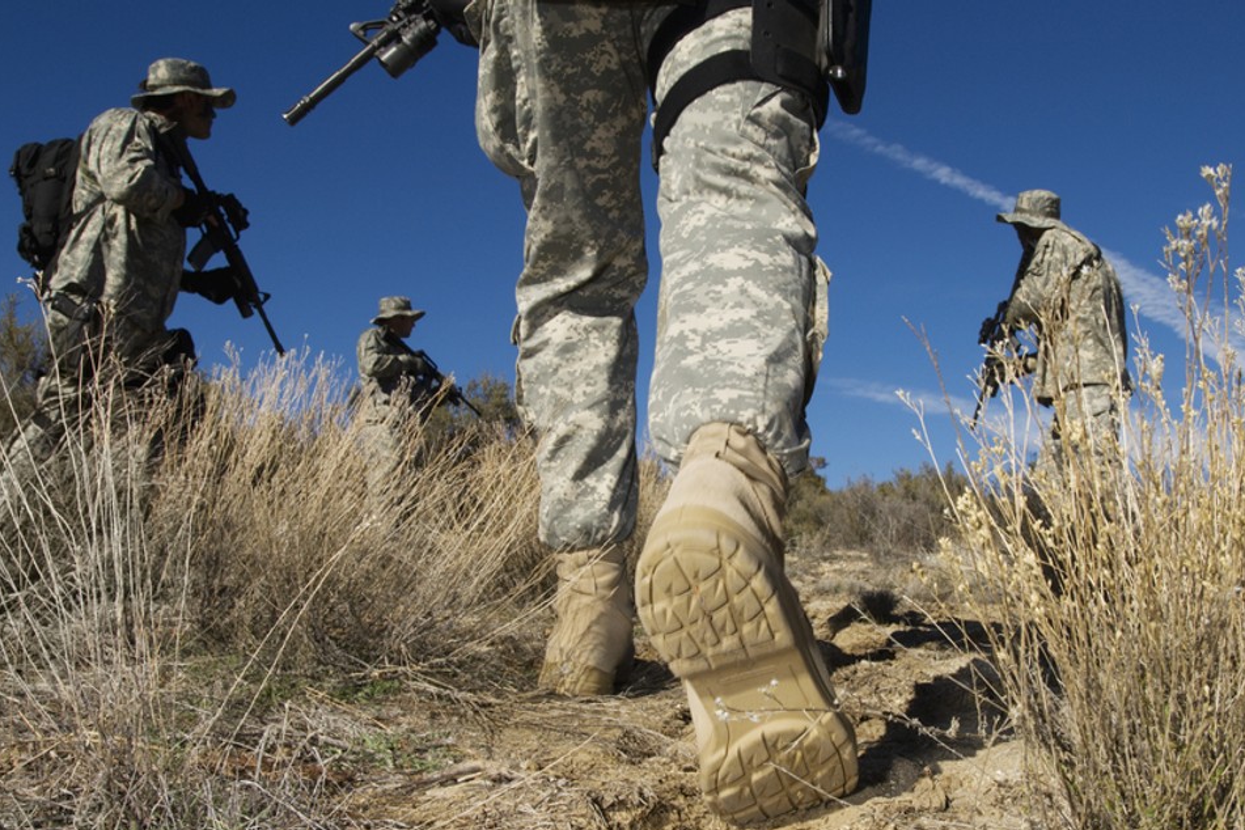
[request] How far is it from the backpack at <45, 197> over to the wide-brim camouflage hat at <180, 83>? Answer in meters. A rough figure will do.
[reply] Roughly 0.57 meters in a straight line.
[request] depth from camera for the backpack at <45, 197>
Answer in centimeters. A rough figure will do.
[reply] Estimated at 373 centimeters.
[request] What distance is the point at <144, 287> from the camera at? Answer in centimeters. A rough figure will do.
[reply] Depth: 378 centimeters.
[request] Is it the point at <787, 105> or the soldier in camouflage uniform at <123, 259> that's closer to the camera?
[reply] Closer: the point at <787, 105>
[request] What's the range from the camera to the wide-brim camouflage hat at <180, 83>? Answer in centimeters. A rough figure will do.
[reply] 407 centimeters, roughly.
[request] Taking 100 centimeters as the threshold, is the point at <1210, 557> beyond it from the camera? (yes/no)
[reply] yes
